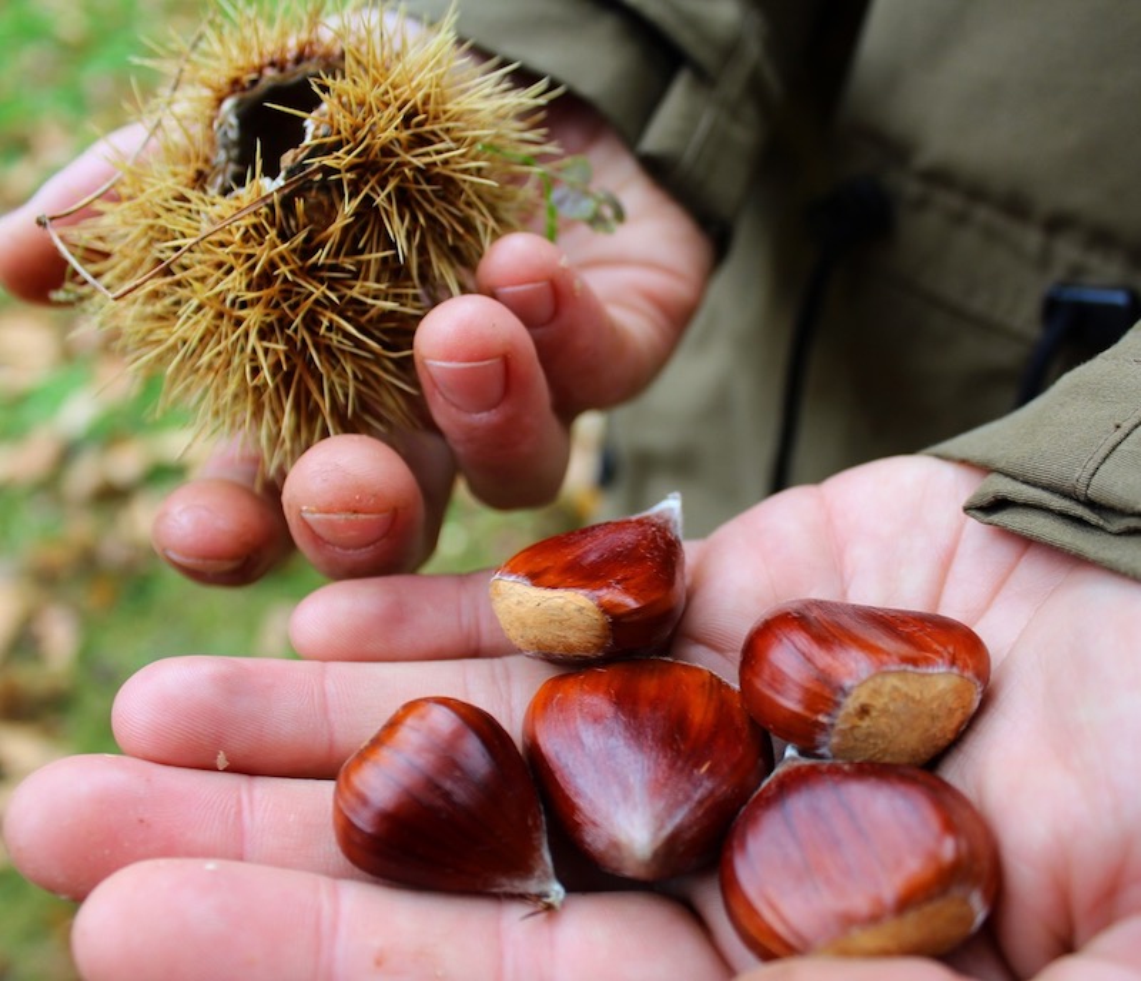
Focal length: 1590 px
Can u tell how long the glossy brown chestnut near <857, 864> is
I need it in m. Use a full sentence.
The real-world length of the glossy brown chestnut near <857, 864> comes to approximately 0.031 metres.

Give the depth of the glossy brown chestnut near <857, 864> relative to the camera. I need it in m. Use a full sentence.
From the viewpoint of this photo, the glossy brown chestnut near <857, 864> is 0.178 metres away.

